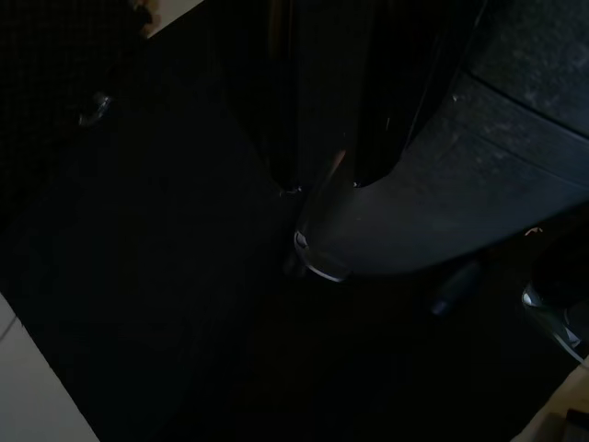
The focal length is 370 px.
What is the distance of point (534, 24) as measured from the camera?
85mm

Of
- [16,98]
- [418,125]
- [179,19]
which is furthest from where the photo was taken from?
[179,19]

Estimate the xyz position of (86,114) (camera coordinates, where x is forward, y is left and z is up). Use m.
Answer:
(0.610, 0.355, 0.197)

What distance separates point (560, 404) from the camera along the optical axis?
1.825 ft

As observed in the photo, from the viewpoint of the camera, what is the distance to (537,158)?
0.334 ft

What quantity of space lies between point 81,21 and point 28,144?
0.204 metres

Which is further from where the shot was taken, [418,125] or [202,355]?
[202,355]

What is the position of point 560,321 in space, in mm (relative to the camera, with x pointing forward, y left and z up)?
(349, -254, -88)

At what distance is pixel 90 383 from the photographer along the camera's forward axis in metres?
0.537

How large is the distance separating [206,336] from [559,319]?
0.445 meters

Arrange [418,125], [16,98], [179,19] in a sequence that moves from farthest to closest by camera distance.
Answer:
[179,19] → [16,98] → [418,125]

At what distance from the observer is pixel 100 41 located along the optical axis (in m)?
0.583

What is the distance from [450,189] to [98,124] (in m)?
0.672

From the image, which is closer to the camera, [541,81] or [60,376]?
[541,81]

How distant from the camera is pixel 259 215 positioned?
0.595 m

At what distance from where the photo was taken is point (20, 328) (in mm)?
557

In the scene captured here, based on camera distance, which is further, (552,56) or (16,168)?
(16,168)

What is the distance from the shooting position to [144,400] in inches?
20.94

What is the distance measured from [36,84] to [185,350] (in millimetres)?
448

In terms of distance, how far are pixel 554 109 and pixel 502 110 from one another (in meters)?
0.012

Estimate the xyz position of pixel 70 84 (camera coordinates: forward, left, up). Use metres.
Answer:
(0.563, 0.355, 0.230)

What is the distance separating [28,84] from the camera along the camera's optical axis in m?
0.515
